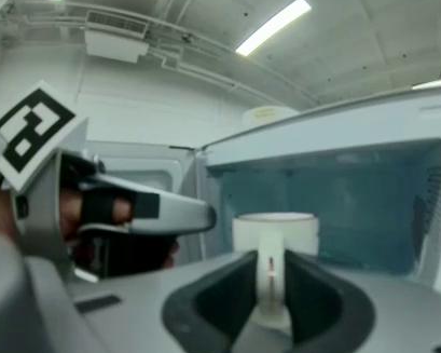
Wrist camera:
In terms of distance to the camera, which is greater: point (228, 216) or point (146, 118)?
Point (146, 118) is more distant.
Check if point (291, 32) is closer to camera than point (237, 80).
Yes.
Checking: how far is point (357, 49) from my camera right now, in centimeters?
Close to 219 cm.
